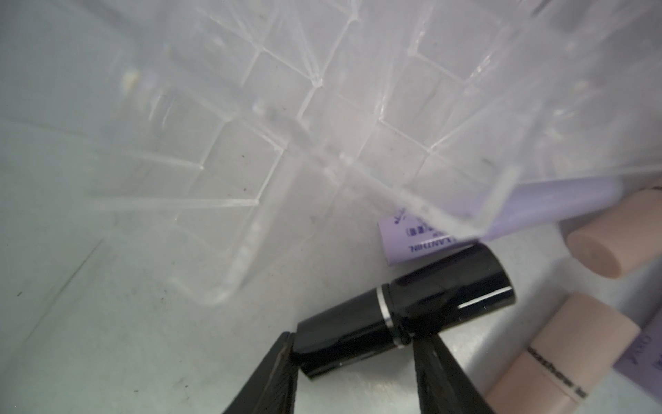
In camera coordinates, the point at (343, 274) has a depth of 0.095 meters.
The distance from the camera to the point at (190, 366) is 0.101 meters.
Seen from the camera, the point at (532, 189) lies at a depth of 0.083 meters.
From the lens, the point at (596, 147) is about 0.086 meters away.
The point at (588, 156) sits 0.086 meters from the camera.
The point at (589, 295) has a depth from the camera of 0.083 meters.
